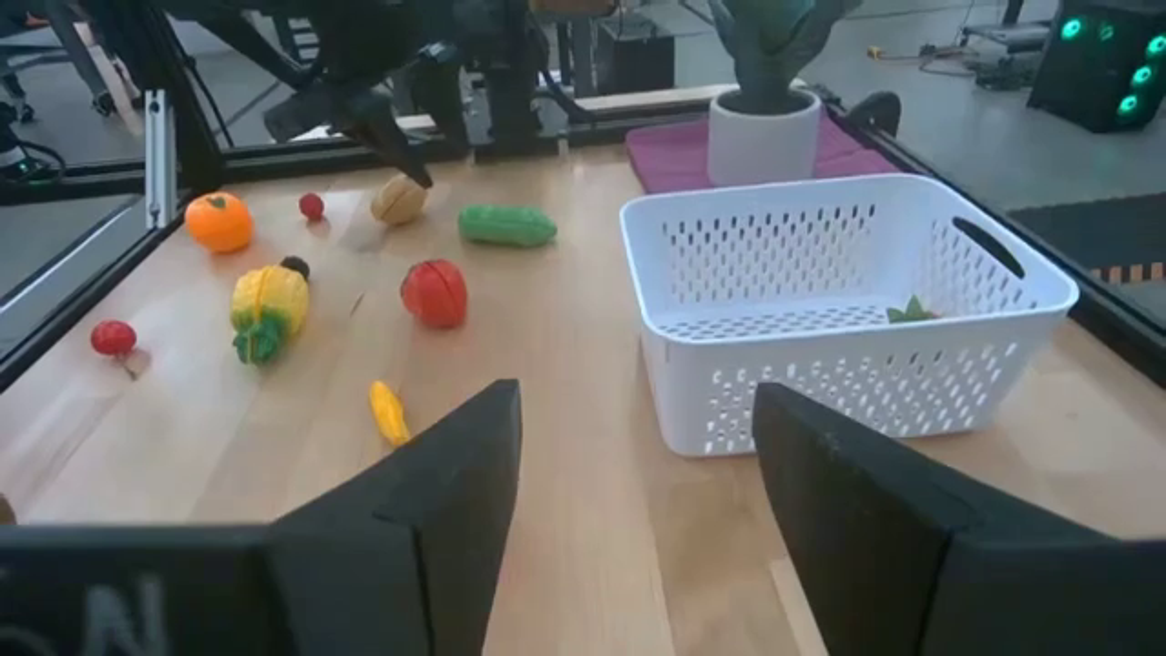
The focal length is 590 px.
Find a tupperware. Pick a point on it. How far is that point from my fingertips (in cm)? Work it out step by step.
Where the fingertips would meet: pixel (638, 425), depth ≈ 10.9 cm
Tupperware: pixel (838, 312), depth ≈ 39.7 cm
Ahead = object depth - fingertip depth = 39.7 - 10.9 = 28.8 cm
Right of the fingertips ≈ 16.3 cm
Down from the fingertips ≈ -2.7 cm
Total distance = √(ahead² + right² + down²) = √(28.8² + 16.3² + (-2.7)²) = 33.2 cm
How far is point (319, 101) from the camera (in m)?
0.375
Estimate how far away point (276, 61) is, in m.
0.612
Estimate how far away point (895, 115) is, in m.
0.650
